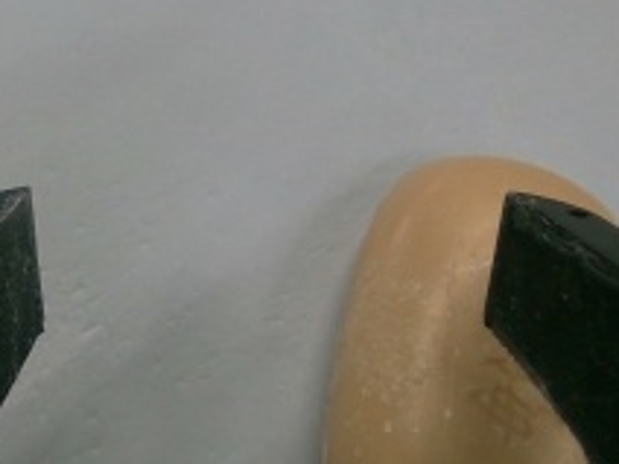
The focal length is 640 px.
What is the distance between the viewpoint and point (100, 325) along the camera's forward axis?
13.2 cm

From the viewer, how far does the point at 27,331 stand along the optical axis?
96 millimetres

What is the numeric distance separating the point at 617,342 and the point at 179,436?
0.270ft

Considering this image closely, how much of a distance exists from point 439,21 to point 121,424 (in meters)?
0.134

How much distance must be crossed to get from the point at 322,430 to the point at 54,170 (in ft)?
0.277

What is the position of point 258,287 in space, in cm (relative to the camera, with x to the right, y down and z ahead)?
(-1.2, 1.2, 14.1)

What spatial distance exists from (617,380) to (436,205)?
5.5 cm

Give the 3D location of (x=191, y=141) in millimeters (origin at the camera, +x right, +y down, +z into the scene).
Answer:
(-29, -22, 153)

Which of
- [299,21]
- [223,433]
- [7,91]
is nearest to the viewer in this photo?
[223,433]

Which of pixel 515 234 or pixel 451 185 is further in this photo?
pixel 451 185

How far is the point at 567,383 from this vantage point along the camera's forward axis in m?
0.090

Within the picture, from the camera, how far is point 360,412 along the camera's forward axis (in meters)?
0.117

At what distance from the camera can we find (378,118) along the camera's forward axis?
16.5 centimetres

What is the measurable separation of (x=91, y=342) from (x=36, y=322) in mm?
32

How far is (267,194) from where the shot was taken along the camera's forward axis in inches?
5.95

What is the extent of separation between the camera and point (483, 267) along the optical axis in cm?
11.6

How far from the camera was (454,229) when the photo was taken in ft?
0.397

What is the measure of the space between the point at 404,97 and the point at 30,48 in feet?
0.318

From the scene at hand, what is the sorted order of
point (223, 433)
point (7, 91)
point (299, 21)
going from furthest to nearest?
point (299, 21) > point (7, 91) > point (223, 433)

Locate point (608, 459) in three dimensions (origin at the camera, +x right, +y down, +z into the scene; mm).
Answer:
(37, 28, 83)

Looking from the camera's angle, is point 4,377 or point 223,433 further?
point 223,433

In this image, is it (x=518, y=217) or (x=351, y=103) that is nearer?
(x=518, y=217)

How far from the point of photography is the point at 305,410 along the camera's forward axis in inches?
5.23
